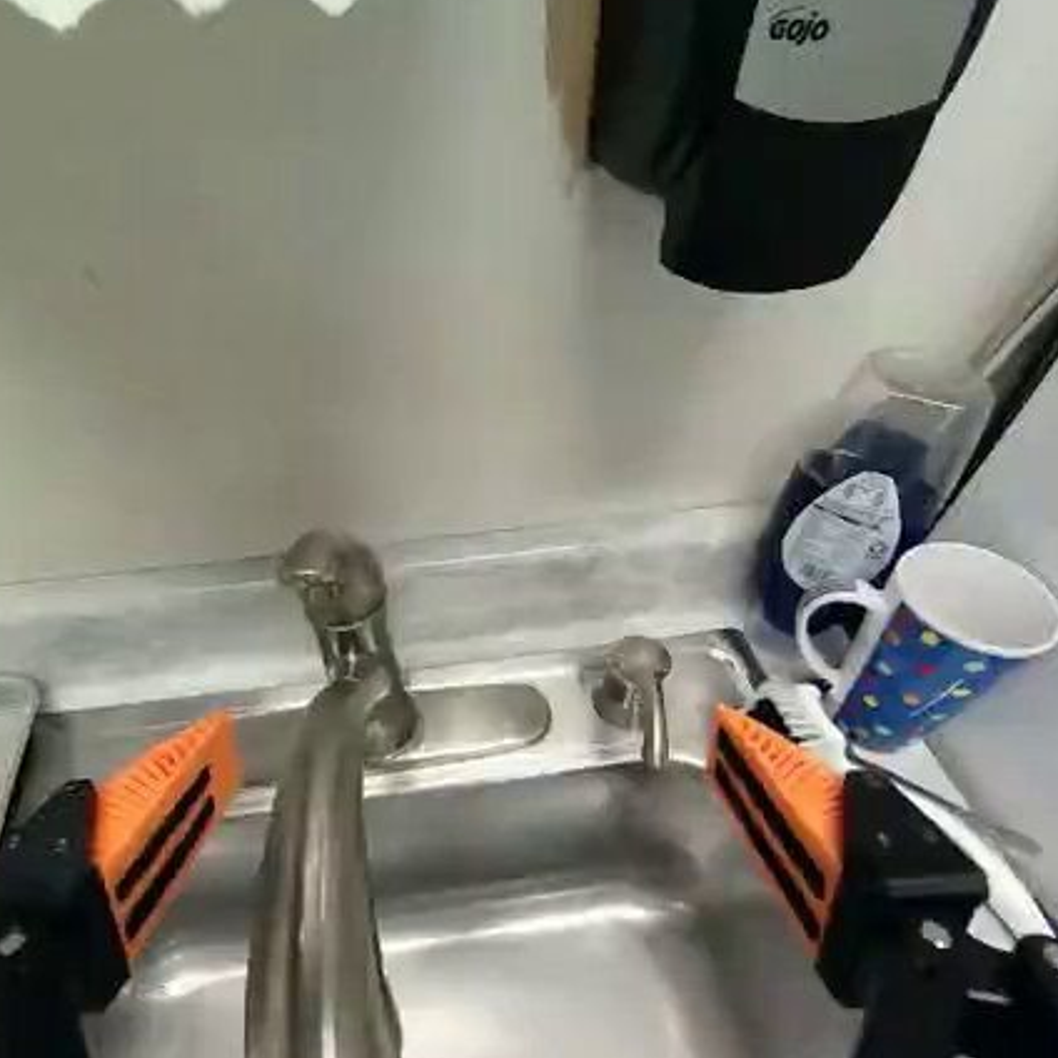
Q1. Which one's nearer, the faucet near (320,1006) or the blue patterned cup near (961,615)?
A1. the faucet

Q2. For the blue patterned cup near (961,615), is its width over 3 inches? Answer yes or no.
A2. yes

